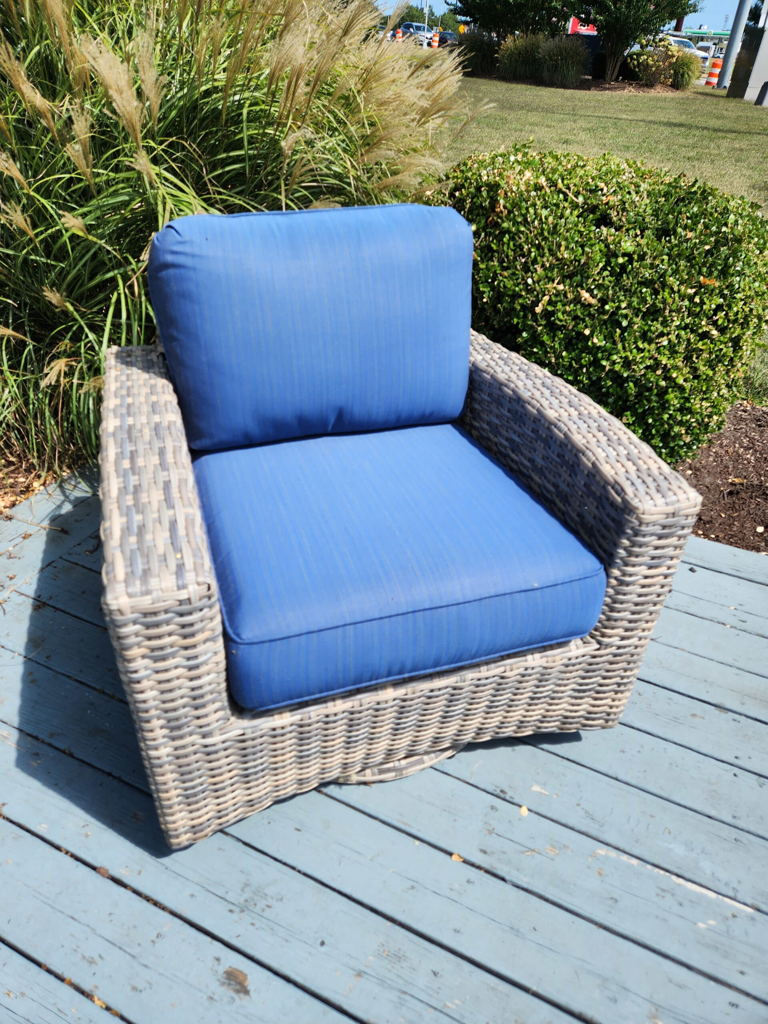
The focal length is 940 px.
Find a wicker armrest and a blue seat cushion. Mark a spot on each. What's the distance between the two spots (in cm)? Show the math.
Wicker armrest: pixel (158, 557), depth ≈ 132.9 cm
Blue seat cushion: pixel (382, 562), depth ≈ 150.0 cm
Difference across the image ≈ 31.6 cm
Depth difference = 150.0 - 132.9 = 17.1 cm
Distance = sqrt(difference across the image^2 + depth difference^2) = sqrt(31.6^2 + 17.1^2) = 35.9 cm
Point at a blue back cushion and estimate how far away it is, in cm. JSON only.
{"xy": [315, 321], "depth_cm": 173.4}
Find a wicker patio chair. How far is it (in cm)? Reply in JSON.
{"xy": [383, 717], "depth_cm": 156.2}
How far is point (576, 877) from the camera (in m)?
1.550
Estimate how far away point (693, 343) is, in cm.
233.4
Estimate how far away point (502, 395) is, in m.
1.849
